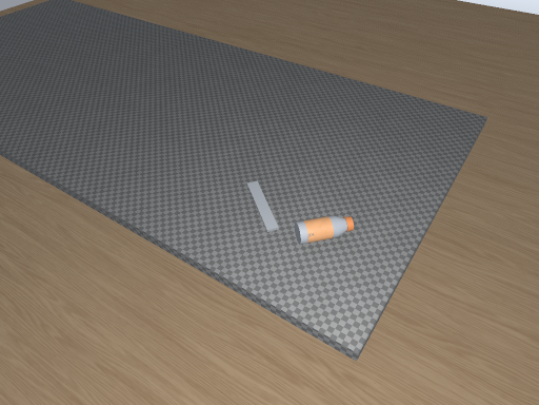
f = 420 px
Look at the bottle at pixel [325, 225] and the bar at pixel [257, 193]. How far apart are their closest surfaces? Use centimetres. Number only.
3.6
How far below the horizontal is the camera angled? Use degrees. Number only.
43
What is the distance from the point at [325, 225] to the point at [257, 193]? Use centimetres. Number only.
19.9
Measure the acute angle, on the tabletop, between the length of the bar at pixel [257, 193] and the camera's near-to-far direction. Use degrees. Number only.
17
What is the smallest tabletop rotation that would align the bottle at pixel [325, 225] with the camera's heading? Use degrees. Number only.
77
